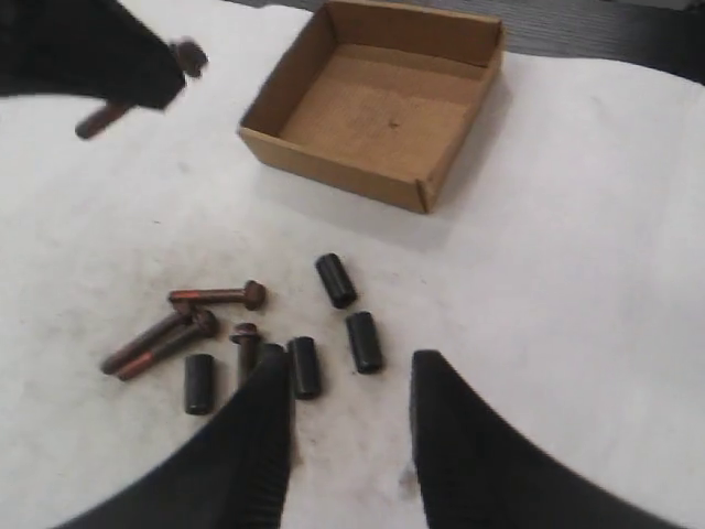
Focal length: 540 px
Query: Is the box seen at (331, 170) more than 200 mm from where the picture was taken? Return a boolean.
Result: True
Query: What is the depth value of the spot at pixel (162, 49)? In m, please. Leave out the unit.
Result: 0.229
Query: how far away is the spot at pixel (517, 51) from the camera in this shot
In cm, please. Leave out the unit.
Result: 43.8
